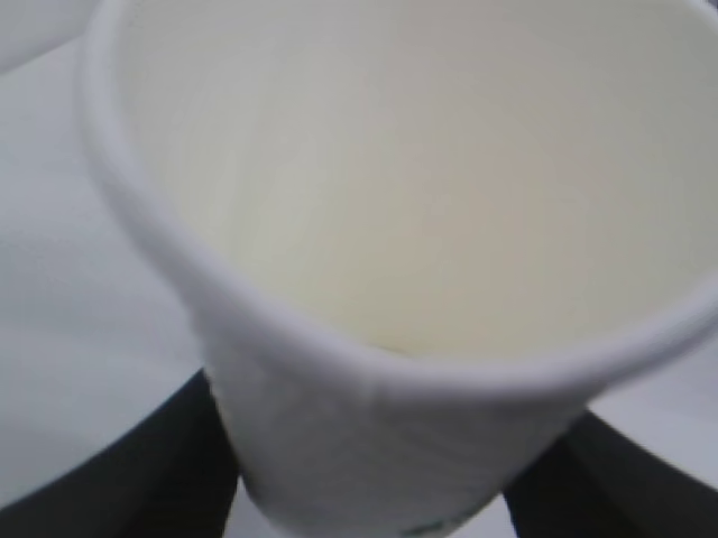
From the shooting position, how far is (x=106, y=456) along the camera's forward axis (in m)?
0.075

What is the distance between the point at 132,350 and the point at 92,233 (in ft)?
0.349

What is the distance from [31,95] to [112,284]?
0.281 meters

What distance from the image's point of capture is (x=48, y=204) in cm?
36.8

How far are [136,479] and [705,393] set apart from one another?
0.941 feet

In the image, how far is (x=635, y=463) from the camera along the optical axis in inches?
2.96

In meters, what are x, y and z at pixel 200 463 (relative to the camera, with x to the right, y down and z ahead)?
(-0.025, 0.034, 0.088)

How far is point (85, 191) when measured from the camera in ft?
1.251

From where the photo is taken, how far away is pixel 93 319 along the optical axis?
0.292 meters

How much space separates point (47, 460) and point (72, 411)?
0.93 inches

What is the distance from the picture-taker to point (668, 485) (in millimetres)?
70

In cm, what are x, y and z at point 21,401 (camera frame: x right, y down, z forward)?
(-15.3, 6.8, 25.2)

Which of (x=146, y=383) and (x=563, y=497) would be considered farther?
(x=146, y=383)

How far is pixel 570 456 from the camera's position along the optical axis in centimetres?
7.9

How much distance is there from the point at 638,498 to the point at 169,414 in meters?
0.067

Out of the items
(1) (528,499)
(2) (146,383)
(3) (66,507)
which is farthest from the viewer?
(2) (146,383)

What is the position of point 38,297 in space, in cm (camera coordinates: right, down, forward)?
(-17.4, 2.5, 30.3)

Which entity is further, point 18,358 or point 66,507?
point 18,358

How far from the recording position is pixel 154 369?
269 millimetres

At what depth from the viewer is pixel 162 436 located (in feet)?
0.266

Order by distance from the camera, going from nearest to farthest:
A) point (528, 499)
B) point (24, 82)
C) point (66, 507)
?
1. point (66, 507)
2. point (528, 499)
3. point (24, 82)

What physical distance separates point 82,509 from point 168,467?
0.48 inches

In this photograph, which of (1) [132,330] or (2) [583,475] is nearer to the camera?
(2) [583,475]
